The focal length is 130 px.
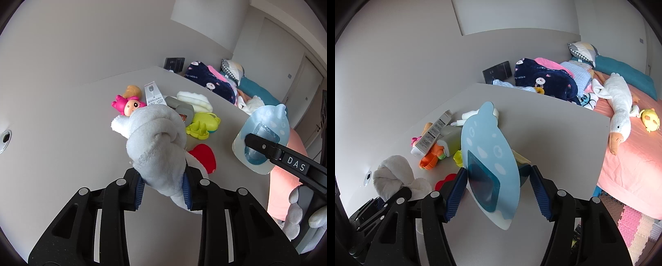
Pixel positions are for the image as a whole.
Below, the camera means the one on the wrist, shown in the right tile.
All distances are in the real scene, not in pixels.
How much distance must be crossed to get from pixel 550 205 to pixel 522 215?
8.6 centimetres

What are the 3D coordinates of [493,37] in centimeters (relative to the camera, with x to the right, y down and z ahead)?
(-2.4, -44.8, 43.4)

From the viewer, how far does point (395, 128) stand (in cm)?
31.6

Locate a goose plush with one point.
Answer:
(621,102)

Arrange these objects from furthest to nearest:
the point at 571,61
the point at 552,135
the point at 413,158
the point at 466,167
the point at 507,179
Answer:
the point at 571,61 > the point at 413,158 > the point at 552,135 > the point at 466,167 > the point at 507,179

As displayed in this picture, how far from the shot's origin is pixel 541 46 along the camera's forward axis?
0.695 metres

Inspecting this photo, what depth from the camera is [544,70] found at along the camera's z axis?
46.6 cm

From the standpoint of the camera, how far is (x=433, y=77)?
13.89 inches

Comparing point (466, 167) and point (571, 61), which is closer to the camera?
point (466, 167)

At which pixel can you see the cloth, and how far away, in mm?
[393, 174], 118 mm

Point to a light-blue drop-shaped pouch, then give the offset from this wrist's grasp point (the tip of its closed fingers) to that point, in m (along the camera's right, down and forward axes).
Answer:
(490,147), offset (-0.007, -0.030, -0.048)

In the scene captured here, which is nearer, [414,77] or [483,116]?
[483,116]

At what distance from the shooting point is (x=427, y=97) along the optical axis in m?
0.367

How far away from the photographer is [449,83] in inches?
16.02

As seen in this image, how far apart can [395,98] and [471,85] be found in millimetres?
303

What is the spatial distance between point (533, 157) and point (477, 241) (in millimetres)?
149

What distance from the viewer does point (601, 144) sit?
0.171 meters

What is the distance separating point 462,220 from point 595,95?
931 mm

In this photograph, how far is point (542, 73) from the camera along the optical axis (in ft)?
1.512

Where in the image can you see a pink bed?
[631, 159]

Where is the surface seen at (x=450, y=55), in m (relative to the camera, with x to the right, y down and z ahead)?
(-0.173, -0.293, 0.354)
